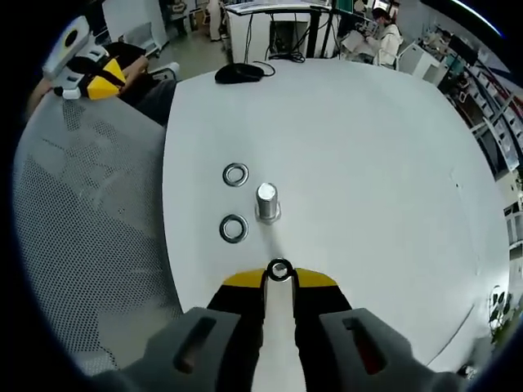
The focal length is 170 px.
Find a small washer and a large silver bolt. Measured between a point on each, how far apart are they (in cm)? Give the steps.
Small washer: at (234, 167), depth ≈ 23.8 cm
Large silver bolt: at (267, 208), depth ≈ 16.9 cm
Gap across the image ≈ 7.2 cm
Depth gap = 23.8 - 16.9 = 6.9 cm
Distance = √(gap across the image² + depth gap²) = √(7.2² + 6.9²) = 10.0 cm
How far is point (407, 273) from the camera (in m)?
0.179
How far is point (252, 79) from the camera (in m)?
0.315
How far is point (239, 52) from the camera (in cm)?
148.3
